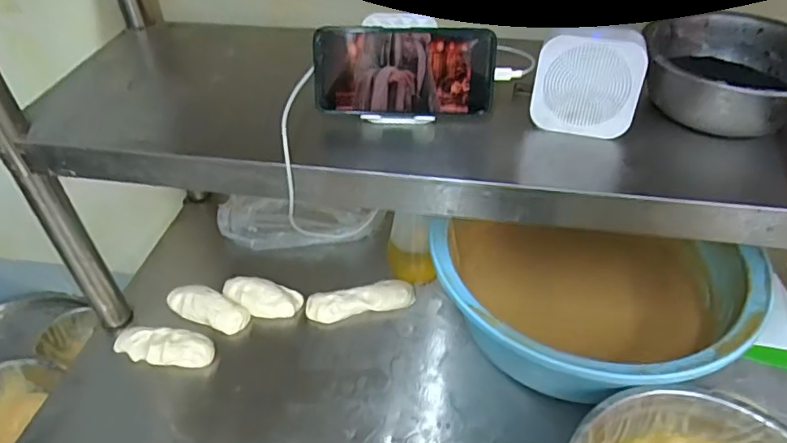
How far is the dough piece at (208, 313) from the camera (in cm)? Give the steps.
Edges: (169, 292), (248, 322)
Actual span across the line of sight ≈ 11.1 cm
Apparent span = √((248 - 169)² + (322 - 292)²) = 85 px
Focal length ≈ 560 px
Distance = focal length × actual span / apparent span = 560 × 11.1 / 85 = 73.1 cm
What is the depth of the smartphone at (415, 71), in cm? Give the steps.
Edges: (313, 69), (495, 72)
Actual span across the line of sight ≈ 16.6 cm
Apparent span = √((495 - 313)² + (72 - 69)²) = 182 px
Distance = focal length × actual span / apparent span = 560 × 16.6 / 182 = 51.1 cm
